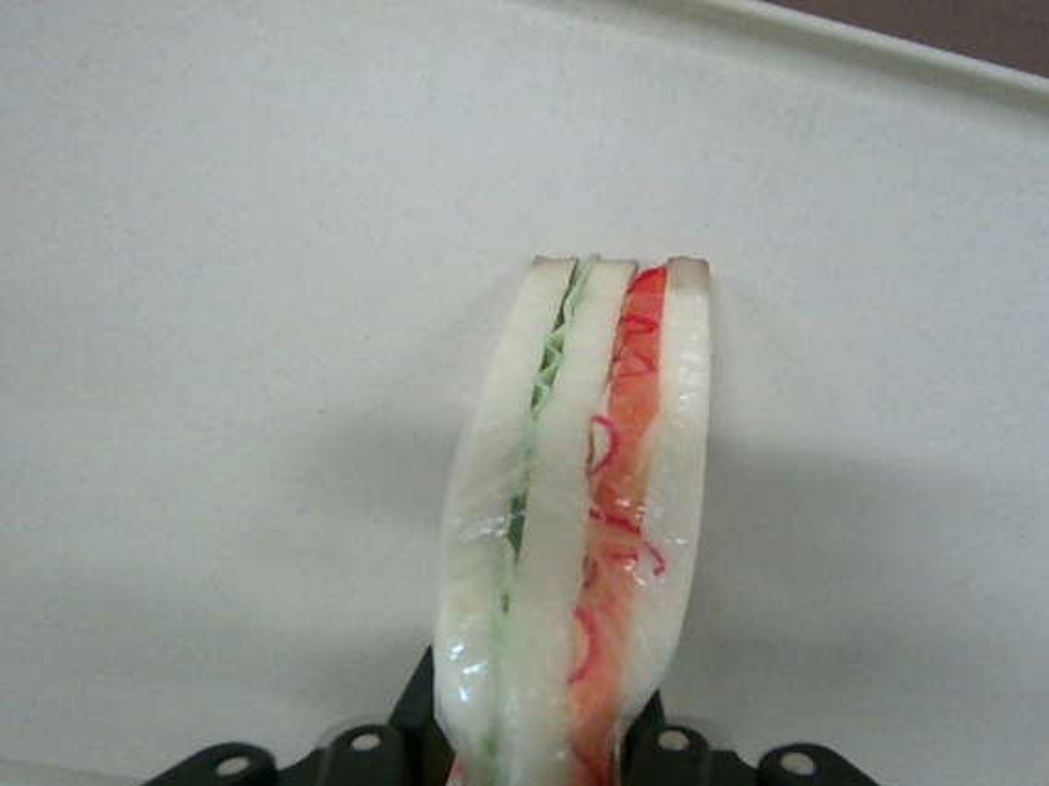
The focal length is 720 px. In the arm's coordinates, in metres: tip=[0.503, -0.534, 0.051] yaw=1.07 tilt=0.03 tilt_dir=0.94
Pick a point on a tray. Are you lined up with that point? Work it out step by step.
Tray: at (277, 216)
Spot straight below the gripper: (542, 681)
Offset right in the image: about -0.067 m
Offset up in the image: about 0.110 m
Image right, in the arm's axes = (cos(yaw), sin(yaw)) = (cos(1.07), sin(1.07)) = (0.480, 0.877)
Image up, in the arm's axes = (-sin(yaw), cos(yaw)) = (-0.877, 0.480)
Move = offset right * image right + offset up * image up = -0.067 * (0.480, 0.877) + 0.110 * (-0.877, 0.480) = (-0.129, -0.006) m
Target = tip + move = (0.503, -0.534) + (-0.129, -0.006) = (0.374, -0.540) m
Distance to move = sqrt((-0.129)^2 + (-0.006)^2) = 0.129 m
Lined up (within 0.02 m)? 0.129 >= 0.02, so no
